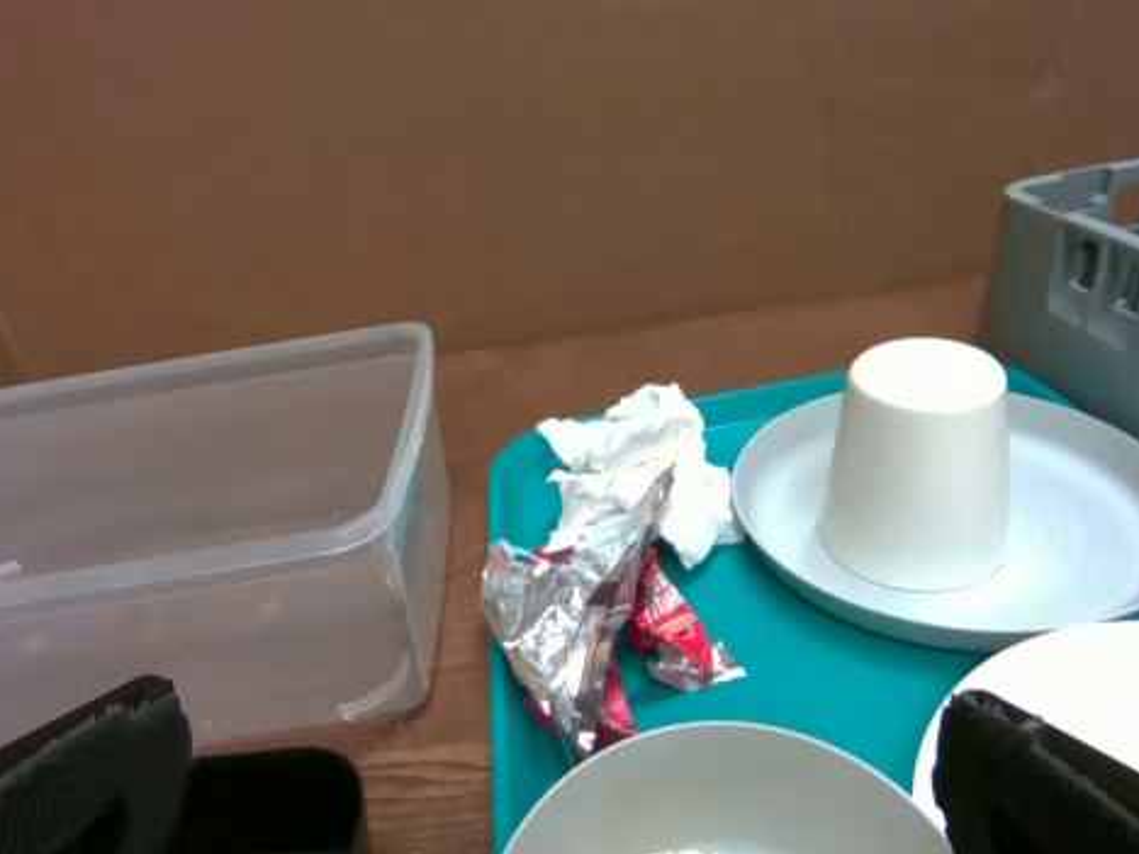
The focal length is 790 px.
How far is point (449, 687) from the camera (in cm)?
32.2
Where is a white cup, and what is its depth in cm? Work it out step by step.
Location: (916, 514)
Edge pixels: (915, 339), (915, 590)
Size in pixels = 590 - 339 = 251 px
True size ≈ 10.2 cm
Distance from the camera = focal length * true size / size in pixels = 790 * 10.2 / 251 = 32.1 cm
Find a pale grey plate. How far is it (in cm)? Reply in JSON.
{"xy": [1106, 512], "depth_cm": 34.7}
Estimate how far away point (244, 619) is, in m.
0.273
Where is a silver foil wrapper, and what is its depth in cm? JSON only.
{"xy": [558, 594], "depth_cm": 29.2}
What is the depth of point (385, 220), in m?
0.585
